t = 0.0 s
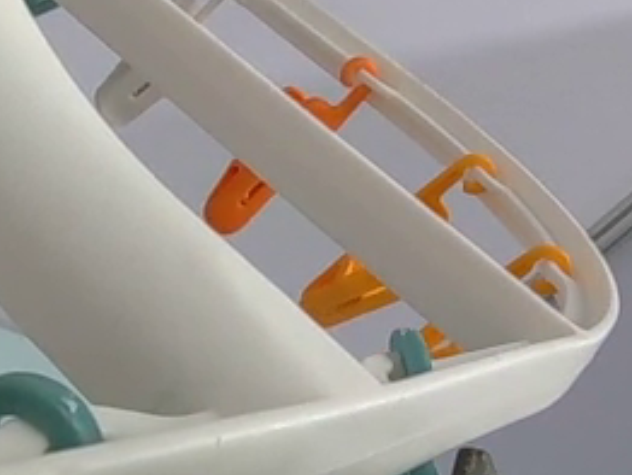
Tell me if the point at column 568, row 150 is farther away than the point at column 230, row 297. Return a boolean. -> True
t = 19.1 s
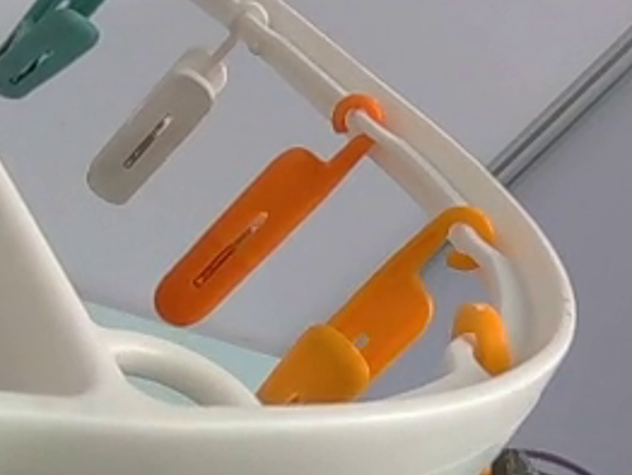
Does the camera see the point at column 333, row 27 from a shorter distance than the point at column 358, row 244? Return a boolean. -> True
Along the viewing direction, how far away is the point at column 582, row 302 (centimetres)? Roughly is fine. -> 102 cm
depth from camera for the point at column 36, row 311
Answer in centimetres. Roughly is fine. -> 10 cm
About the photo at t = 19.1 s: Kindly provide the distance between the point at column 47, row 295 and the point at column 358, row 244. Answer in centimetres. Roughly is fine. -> 100 cm
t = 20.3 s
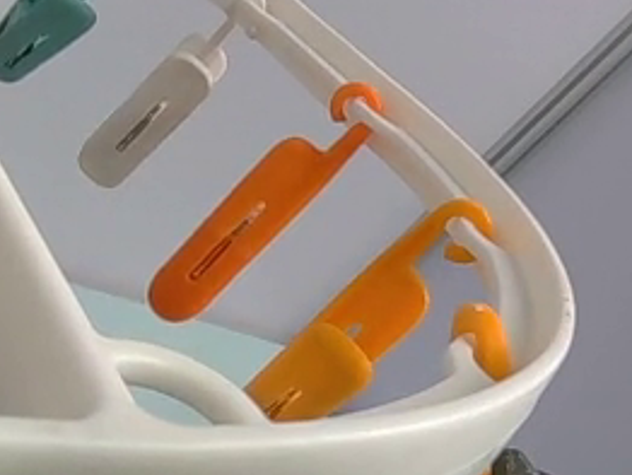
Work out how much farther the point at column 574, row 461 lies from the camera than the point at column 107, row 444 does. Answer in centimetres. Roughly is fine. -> 88 cm
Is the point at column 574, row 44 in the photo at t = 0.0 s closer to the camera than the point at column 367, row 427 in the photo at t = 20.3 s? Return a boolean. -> False
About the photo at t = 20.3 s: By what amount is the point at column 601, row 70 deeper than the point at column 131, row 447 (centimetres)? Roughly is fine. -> 99 cm
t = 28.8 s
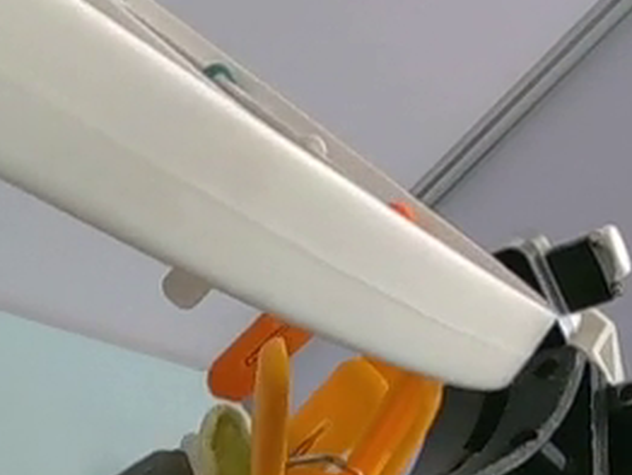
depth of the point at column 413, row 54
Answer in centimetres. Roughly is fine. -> 101 cm
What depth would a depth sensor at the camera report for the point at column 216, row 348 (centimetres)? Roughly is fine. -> 116 cm
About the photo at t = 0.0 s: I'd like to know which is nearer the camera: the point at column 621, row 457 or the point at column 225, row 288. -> The point at column 225, row 288
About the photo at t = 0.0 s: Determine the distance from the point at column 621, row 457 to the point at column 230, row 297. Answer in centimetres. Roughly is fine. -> 95 cm
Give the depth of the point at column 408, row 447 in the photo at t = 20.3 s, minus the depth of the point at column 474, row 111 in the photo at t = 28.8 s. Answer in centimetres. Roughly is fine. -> -102 cm
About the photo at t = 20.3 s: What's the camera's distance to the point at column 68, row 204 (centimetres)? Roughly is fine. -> 90 cm
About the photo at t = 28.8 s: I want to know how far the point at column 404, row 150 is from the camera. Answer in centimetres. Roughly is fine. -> 110 cm
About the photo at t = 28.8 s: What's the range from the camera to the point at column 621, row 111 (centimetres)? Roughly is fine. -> 107 cm
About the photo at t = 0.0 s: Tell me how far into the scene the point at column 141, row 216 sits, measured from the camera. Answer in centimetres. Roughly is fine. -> 12 cm
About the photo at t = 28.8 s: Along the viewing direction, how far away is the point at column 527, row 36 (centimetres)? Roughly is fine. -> 108 cm
